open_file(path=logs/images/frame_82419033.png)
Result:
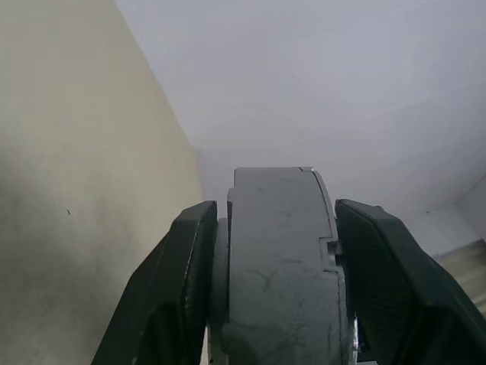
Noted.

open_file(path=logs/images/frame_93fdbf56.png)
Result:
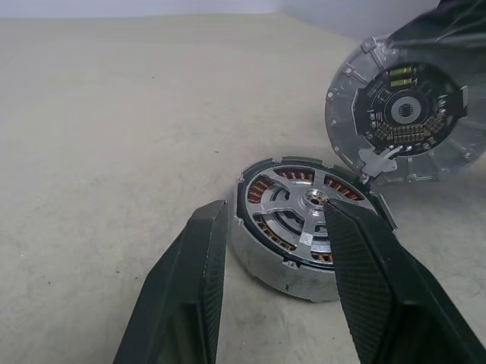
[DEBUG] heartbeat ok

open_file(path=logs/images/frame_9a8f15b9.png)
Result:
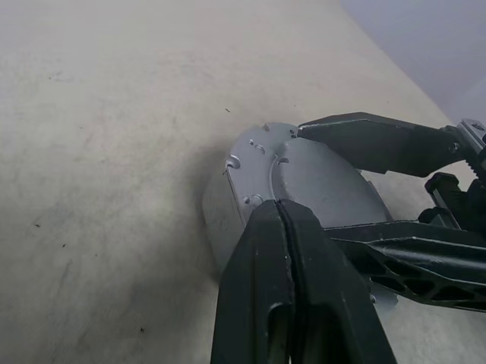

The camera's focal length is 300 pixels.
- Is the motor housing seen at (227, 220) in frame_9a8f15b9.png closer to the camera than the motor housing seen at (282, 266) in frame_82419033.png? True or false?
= false
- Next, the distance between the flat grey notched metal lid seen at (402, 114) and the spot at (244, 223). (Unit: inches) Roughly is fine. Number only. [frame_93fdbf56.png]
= 4
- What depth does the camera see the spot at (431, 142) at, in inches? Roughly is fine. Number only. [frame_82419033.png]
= 35
